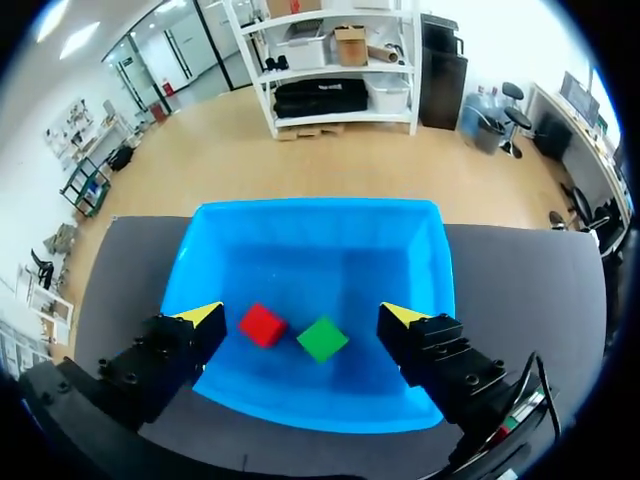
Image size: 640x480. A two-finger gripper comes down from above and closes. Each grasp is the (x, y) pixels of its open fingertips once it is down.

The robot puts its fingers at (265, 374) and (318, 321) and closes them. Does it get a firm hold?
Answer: No

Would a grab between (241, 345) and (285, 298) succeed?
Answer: Yes

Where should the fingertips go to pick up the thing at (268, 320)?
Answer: [[255, 351], [287, 307]]

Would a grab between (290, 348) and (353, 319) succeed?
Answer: Yes

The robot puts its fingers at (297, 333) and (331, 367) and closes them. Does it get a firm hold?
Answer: Yes

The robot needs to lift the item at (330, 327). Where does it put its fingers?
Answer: [[302, 358], [347, 321]]

